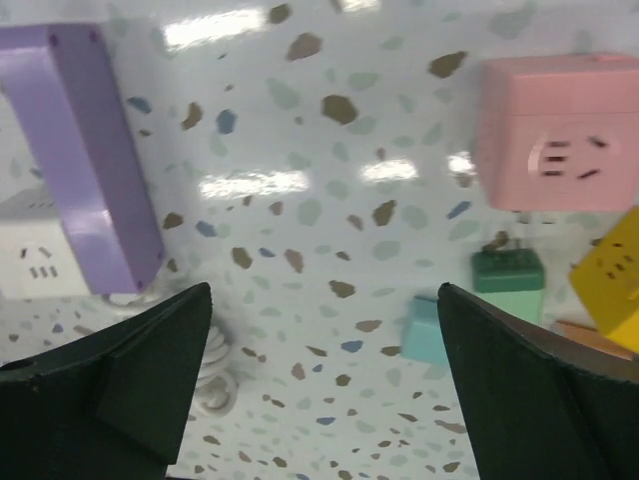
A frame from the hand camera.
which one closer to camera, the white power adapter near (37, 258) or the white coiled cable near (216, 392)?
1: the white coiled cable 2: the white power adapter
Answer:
2
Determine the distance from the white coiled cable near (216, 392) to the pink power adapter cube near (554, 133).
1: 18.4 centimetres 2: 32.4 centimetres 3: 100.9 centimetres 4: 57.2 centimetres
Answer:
2
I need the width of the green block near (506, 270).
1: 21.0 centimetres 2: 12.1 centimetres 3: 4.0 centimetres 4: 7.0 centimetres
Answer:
3
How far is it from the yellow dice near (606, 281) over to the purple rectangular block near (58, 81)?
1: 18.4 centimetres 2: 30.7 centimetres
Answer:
2
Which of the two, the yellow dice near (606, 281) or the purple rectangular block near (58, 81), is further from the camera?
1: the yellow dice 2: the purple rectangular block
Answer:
1
